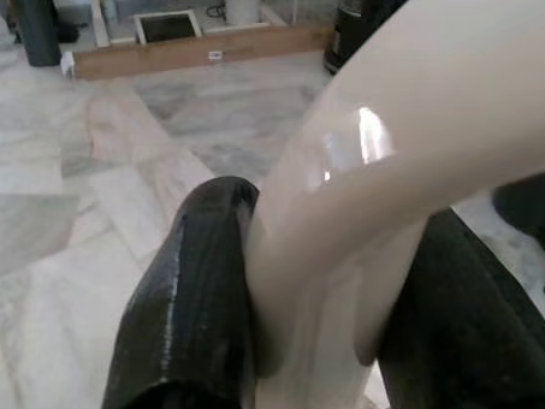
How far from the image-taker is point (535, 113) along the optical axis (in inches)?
2.84

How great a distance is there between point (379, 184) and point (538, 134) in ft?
0.080

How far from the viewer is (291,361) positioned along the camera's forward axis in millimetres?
76

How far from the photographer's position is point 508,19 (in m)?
0.075

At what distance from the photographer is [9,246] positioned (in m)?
1.106

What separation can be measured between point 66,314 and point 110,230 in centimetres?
25.2

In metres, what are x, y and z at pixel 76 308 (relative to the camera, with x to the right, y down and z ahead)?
(-0.402, 0.212, 0.982)

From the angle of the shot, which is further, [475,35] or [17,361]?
[17,361]

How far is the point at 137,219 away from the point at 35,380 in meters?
0.445

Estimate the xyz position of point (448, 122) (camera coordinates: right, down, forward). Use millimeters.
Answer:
(27, -13, 78)

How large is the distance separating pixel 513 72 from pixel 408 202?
0.084ft

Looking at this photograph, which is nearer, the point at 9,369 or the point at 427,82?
the point at 427,82

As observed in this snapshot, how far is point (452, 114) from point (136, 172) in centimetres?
133.0

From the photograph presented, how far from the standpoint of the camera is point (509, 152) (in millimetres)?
76

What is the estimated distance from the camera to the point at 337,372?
8.1 centimetres

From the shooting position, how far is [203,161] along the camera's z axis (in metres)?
1.393

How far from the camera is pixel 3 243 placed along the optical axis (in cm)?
111.3

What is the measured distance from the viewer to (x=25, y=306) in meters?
0.981

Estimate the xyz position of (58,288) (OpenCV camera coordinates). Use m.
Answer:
(-0.457, 0.178, 1.020)

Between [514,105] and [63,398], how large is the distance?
0.937 metres
